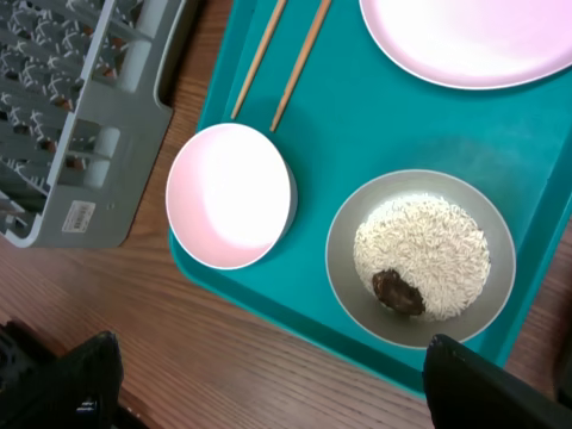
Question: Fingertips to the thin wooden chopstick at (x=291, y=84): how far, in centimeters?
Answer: roughly 28.4 cm

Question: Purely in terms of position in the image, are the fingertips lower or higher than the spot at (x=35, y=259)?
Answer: lower

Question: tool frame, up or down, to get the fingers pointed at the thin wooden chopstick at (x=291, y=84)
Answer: up

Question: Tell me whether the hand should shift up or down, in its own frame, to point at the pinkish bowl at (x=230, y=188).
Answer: down

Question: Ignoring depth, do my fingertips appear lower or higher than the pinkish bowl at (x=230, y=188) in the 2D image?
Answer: lower

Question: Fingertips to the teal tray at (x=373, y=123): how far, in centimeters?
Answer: roughly 25.7 cm

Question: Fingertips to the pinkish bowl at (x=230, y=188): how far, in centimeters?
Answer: roughly 27.1 cm

